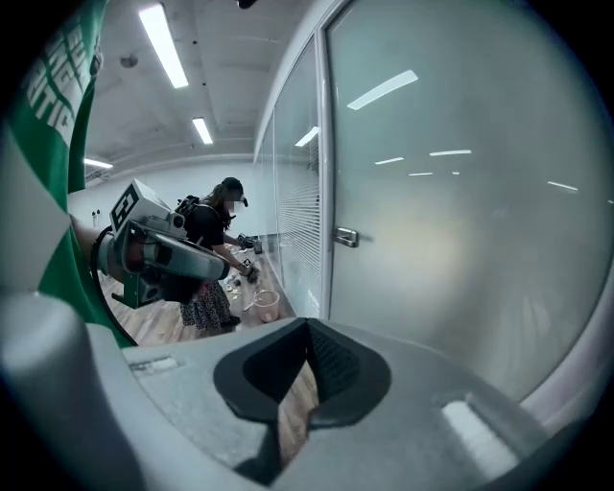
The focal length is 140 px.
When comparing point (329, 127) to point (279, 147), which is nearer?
point (329, 127)

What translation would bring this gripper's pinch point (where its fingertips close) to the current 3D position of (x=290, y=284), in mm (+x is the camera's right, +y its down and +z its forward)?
(-195, 371, 1441)

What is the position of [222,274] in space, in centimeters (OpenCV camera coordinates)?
(-10.3, 3.5, 15.6)

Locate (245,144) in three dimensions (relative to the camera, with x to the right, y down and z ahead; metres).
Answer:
(-1.787, -2.851, 3.412)

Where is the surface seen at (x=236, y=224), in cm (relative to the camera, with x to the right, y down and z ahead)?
(-210.8, -60.4, 396.5)

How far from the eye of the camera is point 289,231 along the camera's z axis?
51.30 inches

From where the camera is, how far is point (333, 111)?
1.721 feet

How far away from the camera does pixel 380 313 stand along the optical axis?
1.547 feet

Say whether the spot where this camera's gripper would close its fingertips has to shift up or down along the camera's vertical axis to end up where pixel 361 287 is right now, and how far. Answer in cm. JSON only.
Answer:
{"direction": "down", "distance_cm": 11.8}

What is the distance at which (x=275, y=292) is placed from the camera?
152.6 centimetres

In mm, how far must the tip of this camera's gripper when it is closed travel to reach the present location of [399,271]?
399

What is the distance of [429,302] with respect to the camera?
304 millimetres

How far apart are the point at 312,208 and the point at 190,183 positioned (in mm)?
4224

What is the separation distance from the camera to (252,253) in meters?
3.32

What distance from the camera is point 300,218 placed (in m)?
1.00

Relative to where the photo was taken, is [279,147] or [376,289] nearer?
[376,289]

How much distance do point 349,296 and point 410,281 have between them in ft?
1.08

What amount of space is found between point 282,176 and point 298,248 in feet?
2.32

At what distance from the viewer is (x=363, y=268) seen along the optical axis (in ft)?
1.78

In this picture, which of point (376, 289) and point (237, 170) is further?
point (237, 170)

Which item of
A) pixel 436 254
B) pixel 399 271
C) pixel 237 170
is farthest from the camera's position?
pixel 237 170

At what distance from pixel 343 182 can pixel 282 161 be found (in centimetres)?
90.4

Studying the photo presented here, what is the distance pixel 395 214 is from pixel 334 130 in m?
0.48

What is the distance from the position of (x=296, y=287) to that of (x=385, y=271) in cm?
100.6

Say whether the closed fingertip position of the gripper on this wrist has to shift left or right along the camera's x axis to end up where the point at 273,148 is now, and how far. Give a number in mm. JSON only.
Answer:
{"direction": "left", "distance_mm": 389}

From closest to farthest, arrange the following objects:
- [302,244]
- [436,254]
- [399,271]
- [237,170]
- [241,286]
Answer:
[436,254] → [399,271] → [302,244] → [241,286] → [237,170]

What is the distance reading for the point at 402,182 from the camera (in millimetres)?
340
